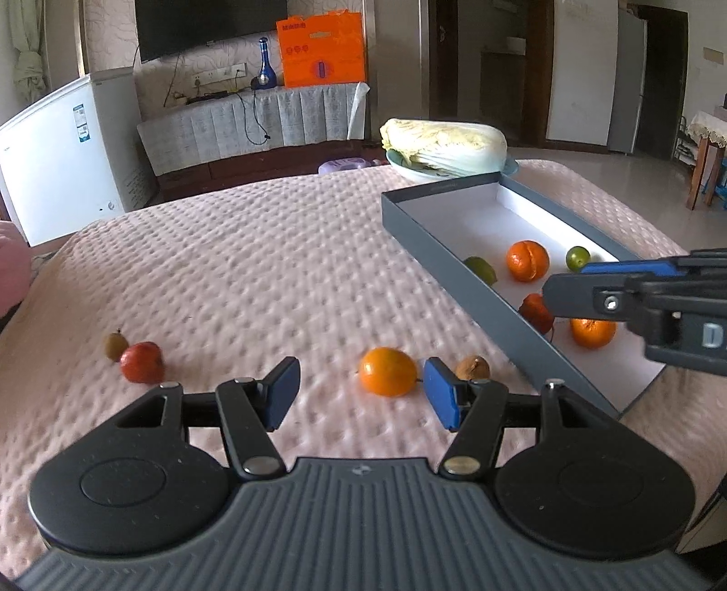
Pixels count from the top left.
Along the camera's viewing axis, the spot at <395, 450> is 17.9cm out.
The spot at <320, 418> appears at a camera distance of 19.8cm.
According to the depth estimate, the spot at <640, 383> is 18.7cm from the camera.
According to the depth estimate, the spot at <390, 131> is 49.8cm from the camera.
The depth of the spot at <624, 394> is 18.3cm.
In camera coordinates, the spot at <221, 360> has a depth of 23.6cm.
